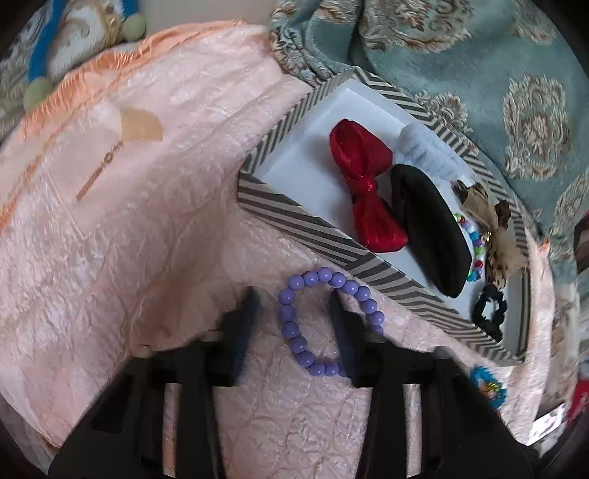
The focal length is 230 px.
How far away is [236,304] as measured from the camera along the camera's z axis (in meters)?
0.115

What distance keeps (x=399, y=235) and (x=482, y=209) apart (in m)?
0.149

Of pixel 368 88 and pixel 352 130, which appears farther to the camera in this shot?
pixel 368 88

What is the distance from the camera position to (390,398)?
0.049m

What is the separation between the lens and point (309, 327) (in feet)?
0.393

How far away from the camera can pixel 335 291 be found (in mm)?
122

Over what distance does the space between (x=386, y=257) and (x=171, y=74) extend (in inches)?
11.06

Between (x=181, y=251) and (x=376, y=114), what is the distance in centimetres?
24.9

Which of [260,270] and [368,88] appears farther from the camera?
[368,88]

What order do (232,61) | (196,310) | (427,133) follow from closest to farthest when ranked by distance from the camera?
(196,310), (427,133), (232,61)

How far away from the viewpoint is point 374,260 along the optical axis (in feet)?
0.364

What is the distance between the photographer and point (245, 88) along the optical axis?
0.194 m

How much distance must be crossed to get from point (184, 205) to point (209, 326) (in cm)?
6.4

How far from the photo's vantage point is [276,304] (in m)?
0.121

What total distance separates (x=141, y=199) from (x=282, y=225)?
0.261 ft

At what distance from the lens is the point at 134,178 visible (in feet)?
0.428

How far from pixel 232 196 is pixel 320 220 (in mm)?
57

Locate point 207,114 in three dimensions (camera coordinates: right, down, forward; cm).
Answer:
(-7.5, -11.2, 16.9)

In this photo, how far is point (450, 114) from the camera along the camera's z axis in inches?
9.30

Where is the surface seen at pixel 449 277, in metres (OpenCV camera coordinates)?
(0.119, 0.027, 0.139)

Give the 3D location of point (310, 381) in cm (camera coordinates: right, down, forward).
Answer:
(1.1, 7.7, 10.8)

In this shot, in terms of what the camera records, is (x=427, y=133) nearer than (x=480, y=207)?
Yes

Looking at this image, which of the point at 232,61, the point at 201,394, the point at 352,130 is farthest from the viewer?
the point at 232,61
